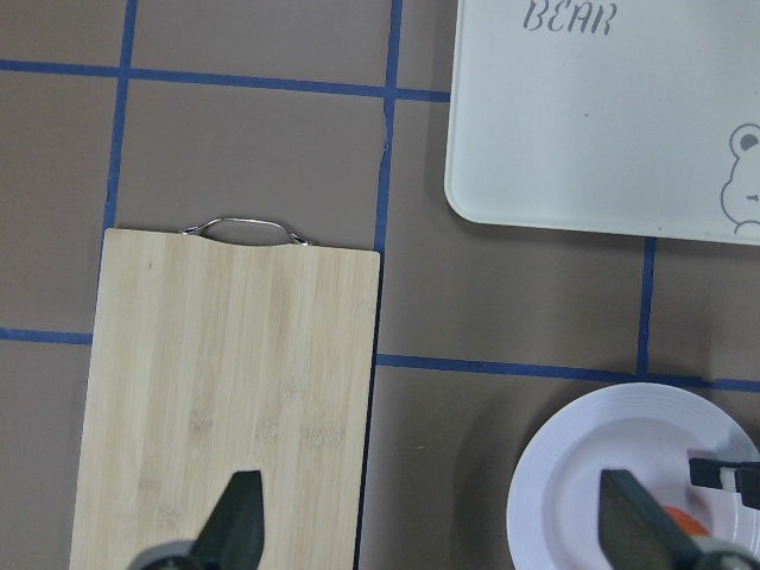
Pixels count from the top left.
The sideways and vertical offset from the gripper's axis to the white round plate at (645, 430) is 210 mm to the right and 97 mm down.
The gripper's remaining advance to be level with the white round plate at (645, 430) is 298 mm.
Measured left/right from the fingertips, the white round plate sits 210 mm to the right.
